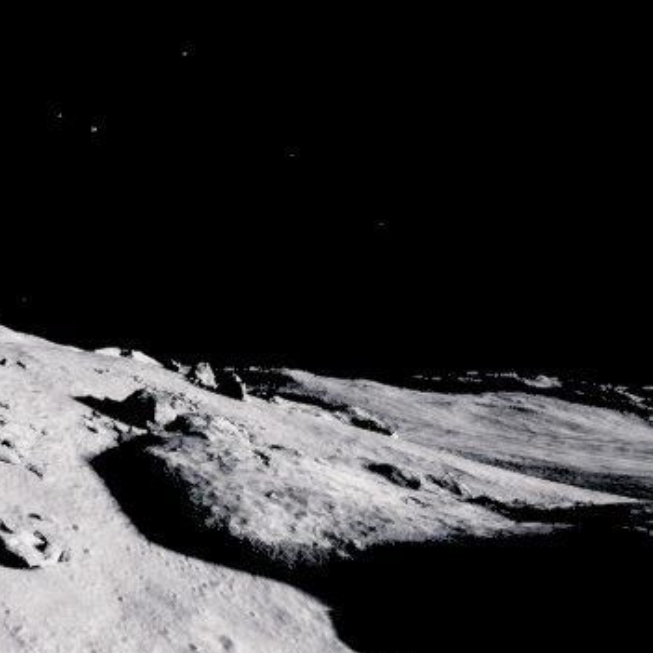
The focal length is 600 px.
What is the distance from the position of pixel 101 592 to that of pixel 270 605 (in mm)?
4676

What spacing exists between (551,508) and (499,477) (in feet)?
96.5

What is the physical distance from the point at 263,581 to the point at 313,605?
1.59 m

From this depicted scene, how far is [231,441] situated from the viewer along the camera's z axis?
1104 inches

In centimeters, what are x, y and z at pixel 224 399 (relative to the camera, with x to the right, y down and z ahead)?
(-1062, 751, 5986)

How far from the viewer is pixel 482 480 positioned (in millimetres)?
52056

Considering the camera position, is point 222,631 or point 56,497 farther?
point 56,497

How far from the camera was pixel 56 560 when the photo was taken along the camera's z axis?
12712mm

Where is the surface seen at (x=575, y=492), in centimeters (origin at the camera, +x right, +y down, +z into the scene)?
(2363, 1603, 5911)

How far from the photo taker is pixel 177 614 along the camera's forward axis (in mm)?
12436

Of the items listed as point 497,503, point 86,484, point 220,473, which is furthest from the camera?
point 497,503

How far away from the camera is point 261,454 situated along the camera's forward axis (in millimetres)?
26488

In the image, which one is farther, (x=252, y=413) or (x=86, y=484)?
(x=252, y=413)

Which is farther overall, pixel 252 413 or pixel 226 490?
pixel 252 413

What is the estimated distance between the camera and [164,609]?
491 inches

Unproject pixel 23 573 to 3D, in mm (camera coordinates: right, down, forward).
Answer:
(-6195, 5056, 11677)

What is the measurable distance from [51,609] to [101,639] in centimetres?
121

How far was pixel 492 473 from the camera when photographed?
59471mm

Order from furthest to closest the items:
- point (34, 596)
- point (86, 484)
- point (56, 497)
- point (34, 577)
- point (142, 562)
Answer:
point (86, 484) → point (56, 497) → point (142, 562) → point (34, 577) → point (34, 596)

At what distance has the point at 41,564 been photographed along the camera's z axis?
12098mm

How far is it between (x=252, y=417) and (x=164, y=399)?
806 inches

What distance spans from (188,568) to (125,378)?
33986 millimetres

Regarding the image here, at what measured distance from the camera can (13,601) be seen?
34.0 ft
